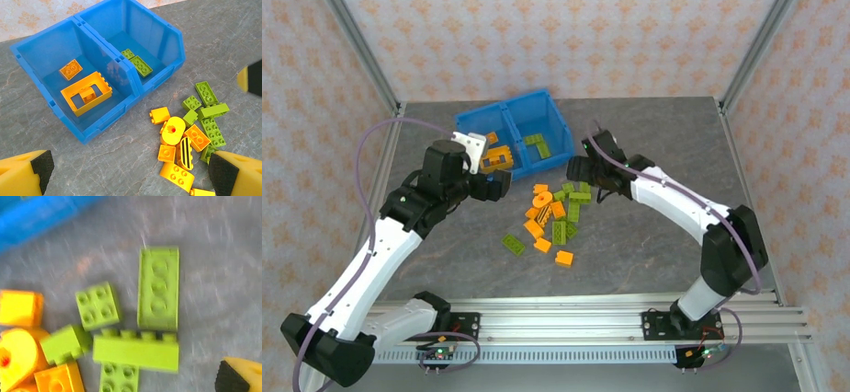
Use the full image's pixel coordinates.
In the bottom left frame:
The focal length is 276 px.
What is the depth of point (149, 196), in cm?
25.1
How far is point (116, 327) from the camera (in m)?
0.24
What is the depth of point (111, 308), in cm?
22.5
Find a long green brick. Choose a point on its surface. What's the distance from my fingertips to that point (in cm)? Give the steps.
Where the fingertips would meet: at (108, 369), depth ≈ 9.3 cm
Long green brick: at (135, 351), depth ≈ 20.1 cm
Forward = object depth - fingertip depth = 20.1 - 9.3 = 10.8 cm
Right of the fingertips ≈ 2.1 cm
Down from the fingertips ≈ 2.7 cm
Total distance = √(forward² + right² + down²) = √(10.8² + 2.1² + 2.7²) = 11.3 cm
